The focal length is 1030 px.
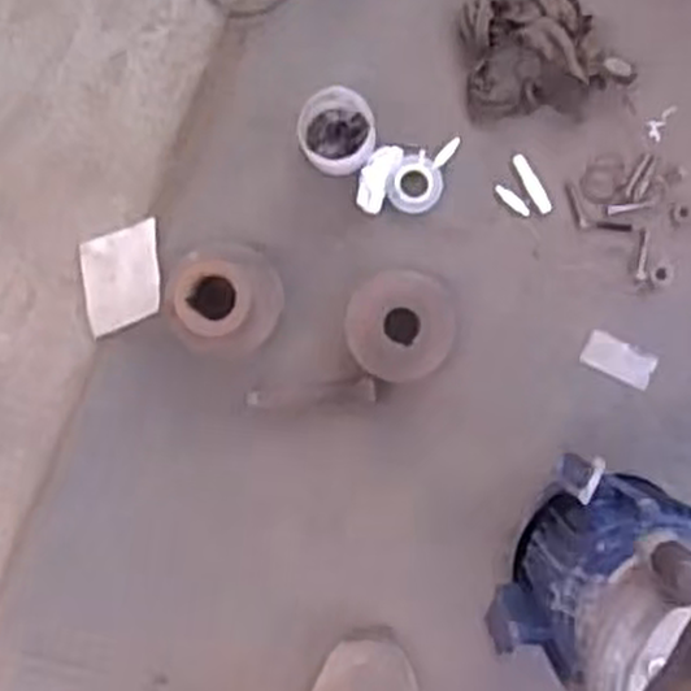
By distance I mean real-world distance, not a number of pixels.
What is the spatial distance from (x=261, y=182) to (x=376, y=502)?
390mm

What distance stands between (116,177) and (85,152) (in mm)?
48

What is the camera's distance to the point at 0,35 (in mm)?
1206

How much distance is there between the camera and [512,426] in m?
1.181

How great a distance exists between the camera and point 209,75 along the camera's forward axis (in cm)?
118.6

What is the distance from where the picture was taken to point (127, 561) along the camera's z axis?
3.895 feet

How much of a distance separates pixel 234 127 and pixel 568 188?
0.388 metres

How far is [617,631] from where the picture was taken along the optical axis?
67.2 centimetres

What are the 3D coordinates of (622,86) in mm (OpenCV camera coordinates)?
(314, -293, 1151)

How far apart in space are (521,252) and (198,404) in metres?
0.405

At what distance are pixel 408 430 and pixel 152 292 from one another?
0.328m

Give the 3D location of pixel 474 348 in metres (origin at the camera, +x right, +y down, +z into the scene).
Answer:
(0.148, 0.004, 1.180)

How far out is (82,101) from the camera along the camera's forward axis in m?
1.201

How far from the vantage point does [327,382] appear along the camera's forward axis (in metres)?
1.185

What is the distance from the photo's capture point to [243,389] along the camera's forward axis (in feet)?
3.846

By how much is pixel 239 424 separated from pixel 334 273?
202 millimetres

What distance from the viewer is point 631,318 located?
1163 millimetres

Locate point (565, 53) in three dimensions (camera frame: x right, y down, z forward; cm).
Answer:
(24.0, -31.8, 111.2)
